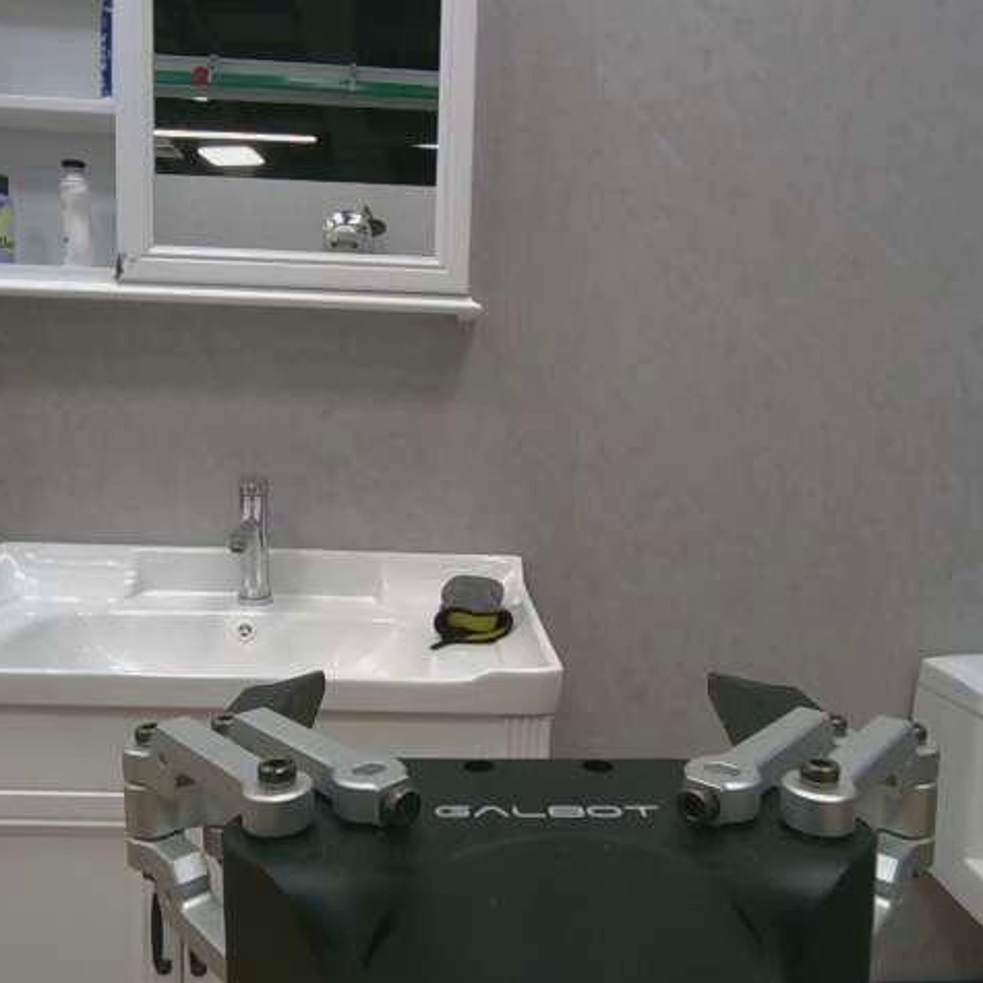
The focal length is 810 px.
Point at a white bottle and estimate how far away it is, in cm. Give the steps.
Position in the image: (77, 212)
Opposite edges: (75, 159), (78, 265)
Apparent size = √((78 - 75)² + (265 - 159)²) = 106 px
True size ≈ 14.2 cm
Depth = focal length × true size / apparent size = 810 × 14.2 / 106 = 108.5 cm
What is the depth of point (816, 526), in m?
1.273
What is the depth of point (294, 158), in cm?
110.0
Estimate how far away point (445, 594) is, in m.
1.117
